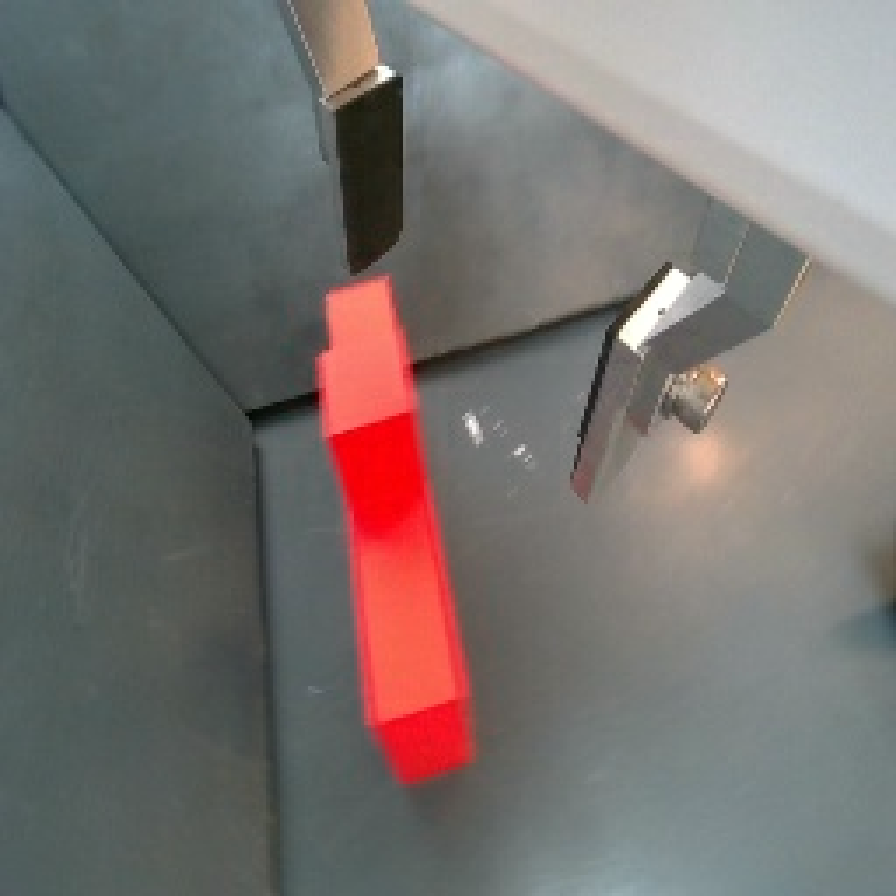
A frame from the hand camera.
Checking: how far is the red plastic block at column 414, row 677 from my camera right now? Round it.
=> 18 cm.
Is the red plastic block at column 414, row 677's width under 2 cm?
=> No.
